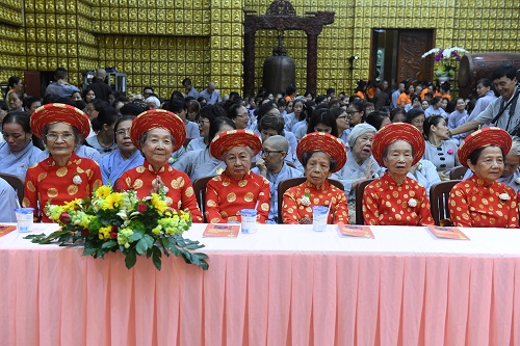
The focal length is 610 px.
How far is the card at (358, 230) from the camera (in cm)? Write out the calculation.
Edges: (338, 229), (372, 232)
Actual size ≈ 17.2 cm
Size in the image = √((372 − 338)² + (232 − 229)²) = 34 px
Distance from the camera = focal length × actual size / size in the image = 610 × 17.2 / 34 = 308.6 cm
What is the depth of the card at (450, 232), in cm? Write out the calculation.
Edges: (427, 226), (469, 239)
Actual size ≈ 22.4 cm
Size in the image = √((469 − 427)² + (239 − 226)²) = 44 px
Distance from the camera = focal length × actual size / size in the image = 610 × 22.4 / 44 = 310.5 cm
